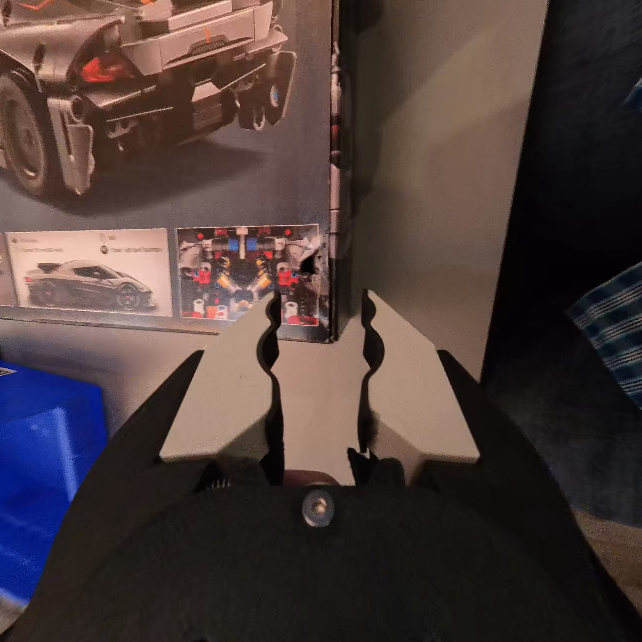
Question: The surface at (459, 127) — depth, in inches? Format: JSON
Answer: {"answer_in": 7.1}

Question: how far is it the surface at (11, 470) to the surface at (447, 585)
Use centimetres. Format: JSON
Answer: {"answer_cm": 63.6}

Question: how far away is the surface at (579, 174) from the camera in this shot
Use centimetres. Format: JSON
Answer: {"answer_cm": 21.0}

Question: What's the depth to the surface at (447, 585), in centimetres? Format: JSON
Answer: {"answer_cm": 4.1}

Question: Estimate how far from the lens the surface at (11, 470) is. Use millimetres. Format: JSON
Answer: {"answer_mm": 407}

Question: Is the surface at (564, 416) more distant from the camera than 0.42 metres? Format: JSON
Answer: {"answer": false}

